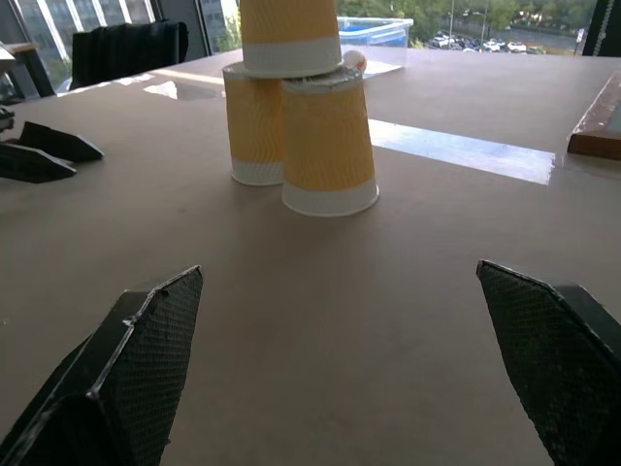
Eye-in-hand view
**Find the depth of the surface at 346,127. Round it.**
approx. 24 centimeters

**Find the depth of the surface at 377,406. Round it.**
approx. 14 centimeters

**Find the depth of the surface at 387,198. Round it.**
approx. 26 centimeters

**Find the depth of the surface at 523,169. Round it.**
approx. 28 centimeters

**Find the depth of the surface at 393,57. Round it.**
approx. 57 centimeters

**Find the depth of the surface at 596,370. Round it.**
approx. 6 centimeters

